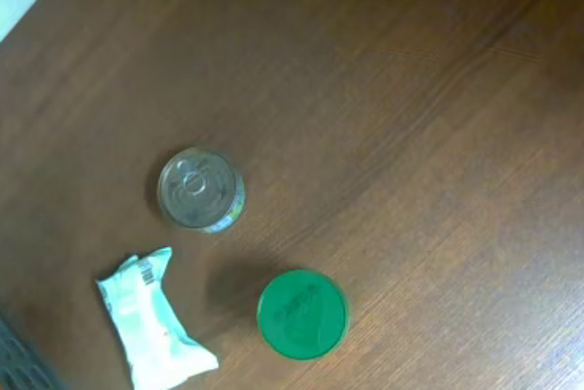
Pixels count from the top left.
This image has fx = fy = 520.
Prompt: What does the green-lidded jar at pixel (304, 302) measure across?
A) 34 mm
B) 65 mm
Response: B) 65 mm

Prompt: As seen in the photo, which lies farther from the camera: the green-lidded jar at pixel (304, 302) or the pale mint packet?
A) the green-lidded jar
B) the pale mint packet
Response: B) the pale mint packet

